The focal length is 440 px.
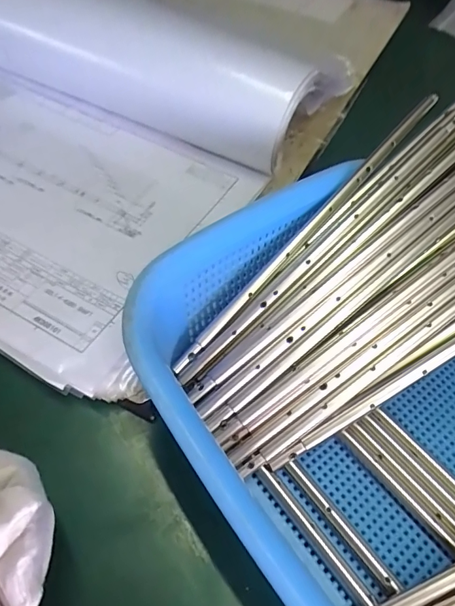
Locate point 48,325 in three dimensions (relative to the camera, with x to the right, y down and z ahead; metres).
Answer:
(-0.103, 0.013, 0.254)

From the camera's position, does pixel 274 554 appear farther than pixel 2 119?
No

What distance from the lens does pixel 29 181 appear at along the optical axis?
31.3 centimetres

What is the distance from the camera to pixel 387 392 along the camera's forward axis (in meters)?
0.219

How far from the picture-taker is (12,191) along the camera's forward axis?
0.308 meters

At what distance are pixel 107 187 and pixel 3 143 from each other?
8.4 cm

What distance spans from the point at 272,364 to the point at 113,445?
0.094 m

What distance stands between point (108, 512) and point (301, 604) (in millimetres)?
110

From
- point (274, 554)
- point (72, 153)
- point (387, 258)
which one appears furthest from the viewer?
point (72, 153)

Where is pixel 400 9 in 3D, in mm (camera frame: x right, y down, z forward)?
(208, -354, 532)

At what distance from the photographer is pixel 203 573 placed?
0.205 meters

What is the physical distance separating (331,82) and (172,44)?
0.472 feet

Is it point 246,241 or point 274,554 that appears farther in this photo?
point 246,241

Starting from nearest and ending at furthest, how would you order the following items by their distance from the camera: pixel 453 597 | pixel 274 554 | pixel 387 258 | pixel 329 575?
pixel 274 554 < pixel 453 597 < pixel 329 575 < pixel 387 258

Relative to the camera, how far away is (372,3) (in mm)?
546

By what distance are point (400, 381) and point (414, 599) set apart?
0.092 m

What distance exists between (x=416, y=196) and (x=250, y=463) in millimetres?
164

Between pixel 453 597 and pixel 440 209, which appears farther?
pixel 440 209

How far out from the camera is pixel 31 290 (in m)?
0.268

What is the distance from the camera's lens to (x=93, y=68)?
34.1 cm

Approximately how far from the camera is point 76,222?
0.295 m

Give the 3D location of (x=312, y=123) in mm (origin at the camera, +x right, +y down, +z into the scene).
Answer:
(76, -161, 396)

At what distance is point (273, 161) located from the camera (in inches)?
12.80
